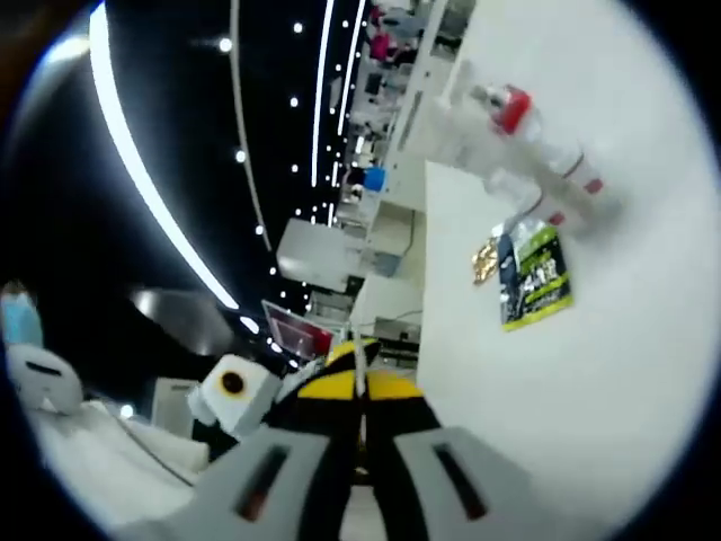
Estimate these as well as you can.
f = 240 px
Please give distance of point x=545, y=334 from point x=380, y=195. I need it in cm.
298.9 cm
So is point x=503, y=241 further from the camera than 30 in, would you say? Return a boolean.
False
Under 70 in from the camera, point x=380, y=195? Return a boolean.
False
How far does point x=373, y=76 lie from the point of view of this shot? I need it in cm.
385.9 cm
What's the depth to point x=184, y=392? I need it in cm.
184.2 cm
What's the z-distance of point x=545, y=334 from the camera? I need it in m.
0.180 m
